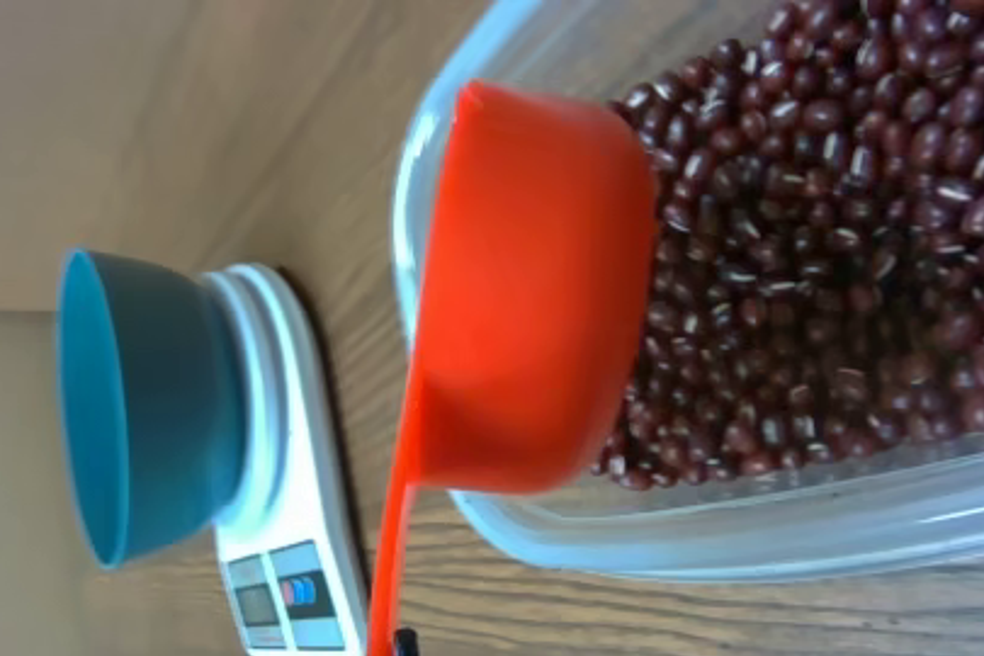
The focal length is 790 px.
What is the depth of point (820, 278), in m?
0.158
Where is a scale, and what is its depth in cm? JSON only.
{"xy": [290, 567], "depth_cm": 40.8}
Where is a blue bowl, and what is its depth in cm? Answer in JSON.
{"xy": [144, 338], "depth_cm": 35.2}
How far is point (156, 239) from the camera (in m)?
0.650
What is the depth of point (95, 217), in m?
0.834
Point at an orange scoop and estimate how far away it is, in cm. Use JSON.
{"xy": [543, 215], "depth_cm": 10.4}
